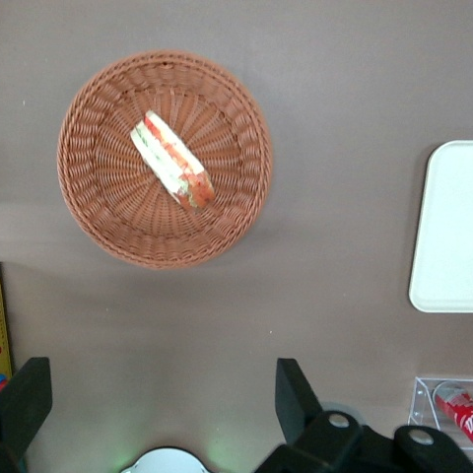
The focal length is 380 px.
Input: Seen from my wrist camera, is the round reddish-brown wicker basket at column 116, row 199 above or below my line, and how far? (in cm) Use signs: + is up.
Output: +4.6
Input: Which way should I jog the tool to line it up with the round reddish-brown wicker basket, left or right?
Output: left
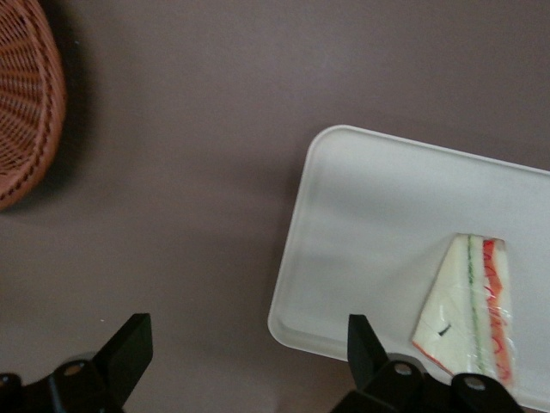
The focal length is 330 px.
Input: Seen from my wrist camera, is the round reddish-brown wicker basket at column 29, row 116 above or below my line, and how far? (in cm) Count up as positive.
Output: +11.9
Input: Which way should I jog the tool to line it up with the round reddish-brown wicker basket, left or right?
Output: left
